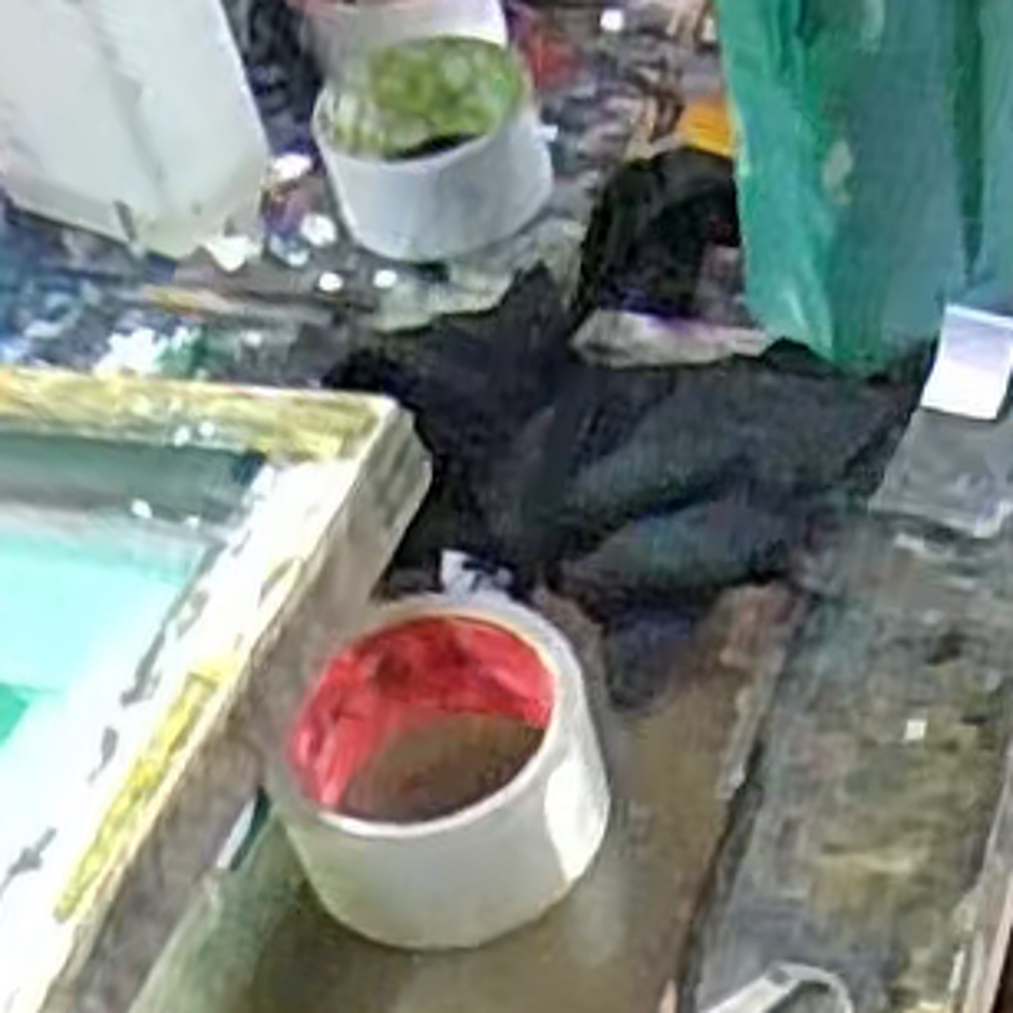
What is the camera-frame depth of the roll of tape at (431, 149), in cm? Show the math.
Edges: (317, 149), (550, 149)
Real size parallel to the image plane: about 8.9 cm
Size in the image = 550 - 317 = 233 px
Focal length: about 2060 px
Depth = focal length * real size / size in the image = 2060 * 8.9 / 233 = 78.7 cm
